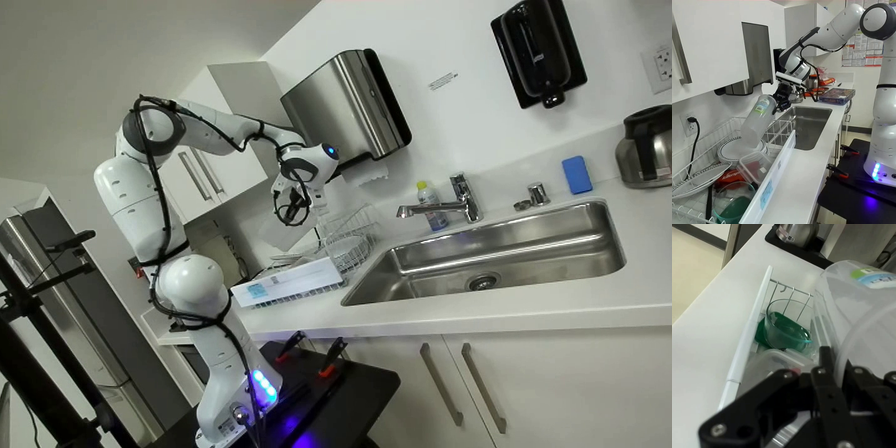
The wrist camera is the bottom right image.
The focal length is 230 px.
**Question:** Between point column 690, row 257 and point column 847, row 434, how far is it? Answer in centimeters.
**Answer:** 236.0 centimeters

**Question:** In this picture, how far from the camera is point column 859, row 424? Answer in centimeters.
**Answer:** 9.0 centimeters

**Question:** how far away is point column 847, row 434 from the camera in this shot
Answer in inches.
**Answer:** 2.9 inches

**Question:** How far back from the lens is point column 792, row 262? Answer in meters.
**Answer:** 0.895 meters

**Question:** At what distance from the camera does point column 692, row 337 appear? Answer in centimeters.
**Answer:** 49.8 centimeters

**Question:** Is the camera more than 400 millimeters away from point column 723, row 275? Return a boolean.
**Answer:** true

